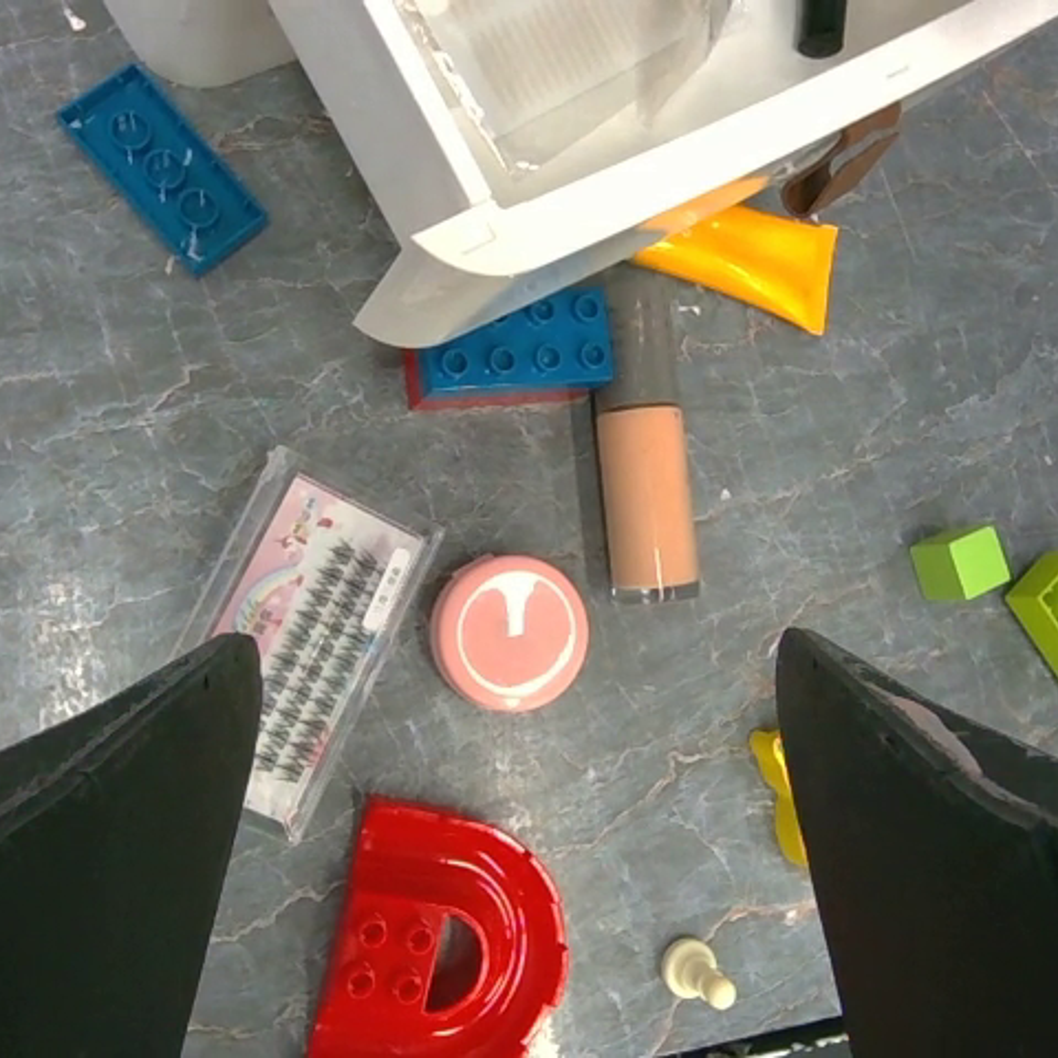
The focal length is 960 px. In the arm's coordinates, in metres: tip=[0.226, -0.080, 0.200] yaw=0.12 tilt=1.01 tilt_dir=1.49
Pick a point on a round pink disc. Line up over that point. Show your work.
Round pink disc: pixel (508, 607)
Going straight down, the gripper lands at: (357, 638)
Error right in the picture ≈ 0.050 m
Error up in the picture ≈ 0.010 m
Picture right, in the arm's axes = (cos(yaw), sin(yaw)) = (cos(0.12), sin(0.12)) = (0.993, 0.120)
Picture up, in the arm's axes = (-sin(yaw), cos(yaw)) = (-0.120, 0.993)
Move = error right × picture right + error up × picture up = 0.050 × (0.993, 0.120) + 0.010 × (-0.120, 0.993) = (0.048, 0.016) m
Goal = tip + move = (0.226, -0.080) + (0.048, 0.016) = (0.274, -0.064) m
Distance to move = √(0.048² + 0.016²) = 0.051 m
Already lined up (within 0.02 m)? 0.051 ≥ 0.02, so no
